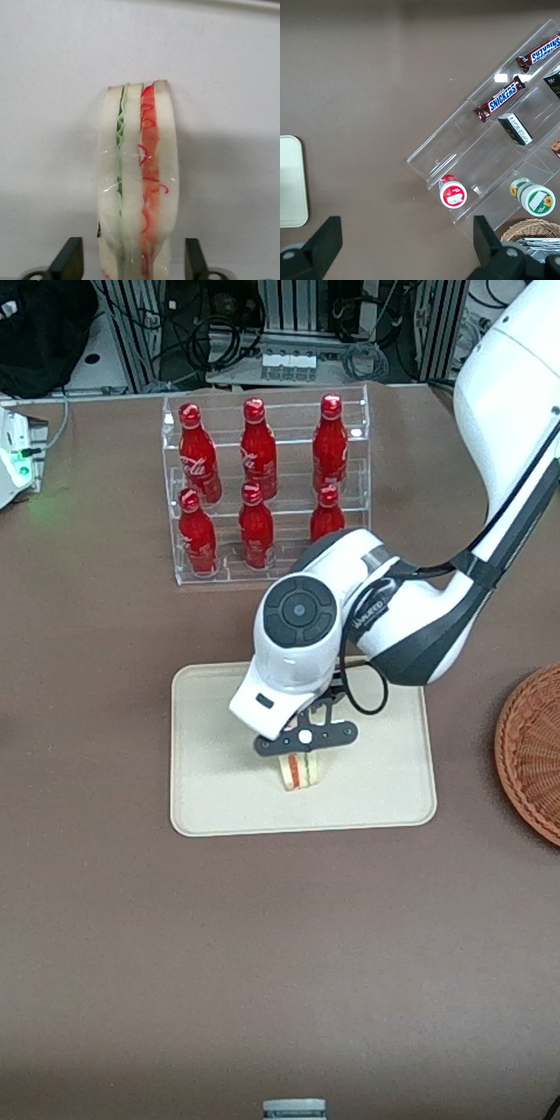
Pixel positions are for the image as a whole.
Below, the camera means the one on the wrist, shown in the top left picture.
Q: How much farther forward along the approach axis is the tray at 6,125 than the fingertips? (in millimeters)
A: 71 mm
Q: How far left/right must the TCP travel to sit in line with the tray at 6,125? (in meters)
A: Left by 0.104 m
